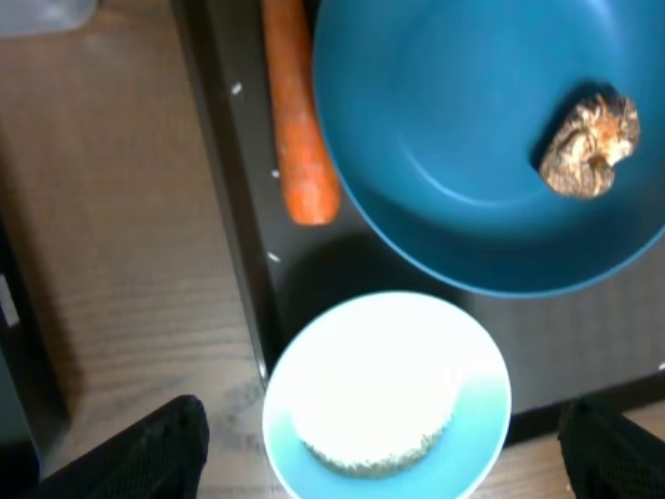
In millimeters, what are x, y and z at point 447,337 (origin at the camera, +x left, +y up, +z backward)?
(-59, -45, -241)

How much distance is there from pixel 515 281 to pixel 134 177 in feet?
0.643

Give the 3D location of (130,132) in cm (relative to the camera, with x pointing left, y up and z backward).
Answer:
(9.8, 5.8, -24.8)

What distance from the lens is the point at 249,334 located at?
264mm

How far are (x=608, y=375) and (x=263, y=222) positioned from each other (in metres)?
0.230

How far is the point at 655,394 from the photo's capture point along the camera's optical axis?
279 millimetres

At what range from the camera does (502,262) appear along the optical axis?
242 millimetres

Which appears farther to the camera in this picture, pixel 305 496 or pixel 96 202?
pixel 96 202

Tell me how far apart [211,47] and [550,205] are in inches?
7.73

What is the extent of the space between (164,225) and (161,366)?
7.5cm

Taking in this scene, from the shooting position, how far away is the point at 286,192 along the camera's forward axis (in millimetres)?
234

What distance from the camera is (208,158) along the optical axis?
0.812 feet

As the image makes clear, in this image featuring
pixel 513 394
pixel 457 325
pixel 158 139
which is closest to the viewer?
pixel 457 325

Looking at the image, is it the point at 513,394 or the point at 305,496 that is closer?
the point at 305,496

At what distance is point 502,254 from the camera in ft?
0.816

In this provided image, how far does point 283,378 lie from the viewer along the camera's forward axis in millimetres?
221

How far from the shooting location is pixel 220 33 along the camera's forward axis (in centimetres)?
24.2

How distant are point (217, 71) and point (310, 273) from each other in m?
0.111

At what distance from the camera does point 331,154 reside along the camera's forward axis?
0.207 m

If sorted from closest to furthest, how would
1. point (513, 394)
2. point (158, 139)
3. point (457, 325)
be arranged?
point (457, 325) → point (158, 139) → point (513, 394)

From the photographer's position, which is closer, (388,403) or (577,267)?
(577,267)

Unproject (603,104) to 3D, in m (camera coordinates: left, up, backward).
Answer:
(-0.143, 0.077, -0.237)

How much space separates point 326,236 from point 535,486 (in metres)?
0.209
